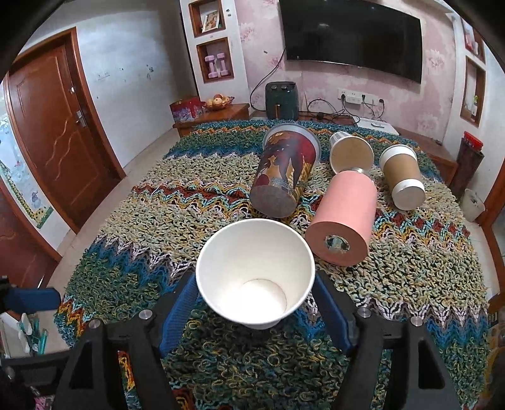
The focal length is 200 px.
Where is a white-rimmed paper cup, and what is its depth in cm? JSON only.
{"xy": [350, 155], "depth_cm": 25.3}
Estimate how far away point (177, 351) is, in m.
0.149
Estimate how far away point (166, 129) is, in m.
2.322
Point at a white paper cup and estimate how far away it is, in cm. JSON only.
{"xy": [256, 278], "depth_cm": 16.4}
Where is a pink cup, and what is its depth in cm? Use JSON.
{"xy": [346, 214], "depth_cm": 15.8}
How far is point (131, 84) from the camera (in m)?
1.488
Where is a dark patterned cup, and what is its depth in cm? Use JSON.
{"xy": [286, 170], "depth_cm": 20.7}
